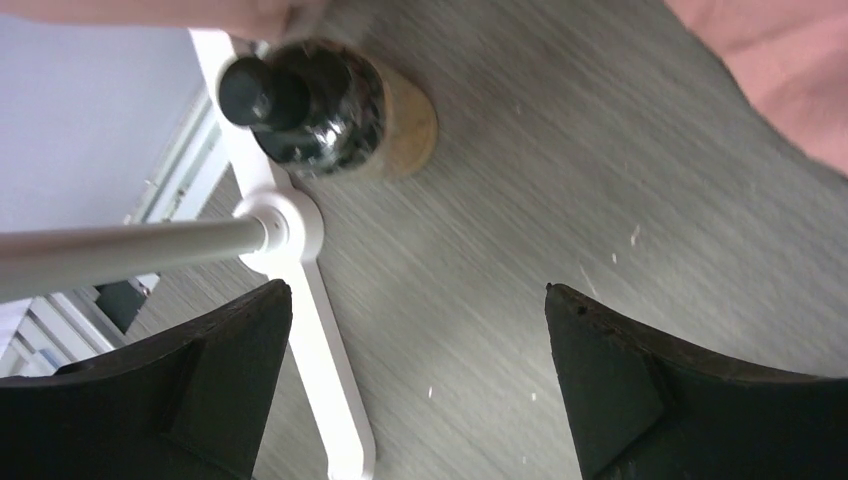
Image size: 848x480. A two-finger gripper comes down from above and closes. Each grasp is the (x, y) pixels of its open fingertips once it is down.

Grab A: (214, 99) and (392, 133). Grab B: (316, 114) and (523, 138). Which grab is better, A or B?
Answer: A

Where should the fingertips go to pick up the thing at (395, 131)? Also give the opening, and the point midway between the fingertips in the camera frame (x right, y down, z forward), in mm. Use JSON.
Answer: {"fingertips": [[242, 188], [366, 29]], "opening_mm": 84, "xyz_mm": [-50, -52, 174]}

